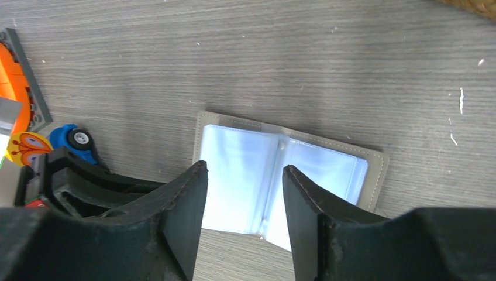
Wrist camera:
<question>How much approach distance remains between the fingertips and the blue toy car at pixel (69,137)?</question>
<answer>101 mm ahead.</answer>
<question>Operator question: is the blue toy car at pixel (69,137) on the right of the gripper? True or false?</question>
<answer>false</answer>
